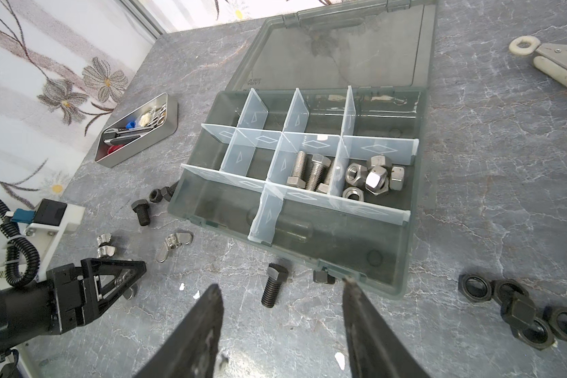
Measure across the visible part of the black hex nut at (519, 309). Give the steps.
True span ≈ 2.3 cm
Edge pixels: (508, 324), (529, 298)
Apparent span = √((529 − 508)² + (324 − 298)²) = 33 px
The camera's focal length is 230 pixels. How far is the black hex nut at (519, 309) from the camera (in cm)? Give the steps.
Distance = focal length × true span / apparent span = 230 × 2.3 / 33 = 16.0 cm
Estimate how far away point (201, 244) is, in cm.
33.7
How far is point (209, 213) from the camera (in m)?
0.35
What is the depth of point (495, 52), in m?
0.28
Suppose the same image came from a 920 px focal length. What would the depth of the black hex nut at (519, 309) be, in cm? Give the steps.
Distance = focal length × true span / apparent span = 920 × 2.3 / 33 = 64.1 cm
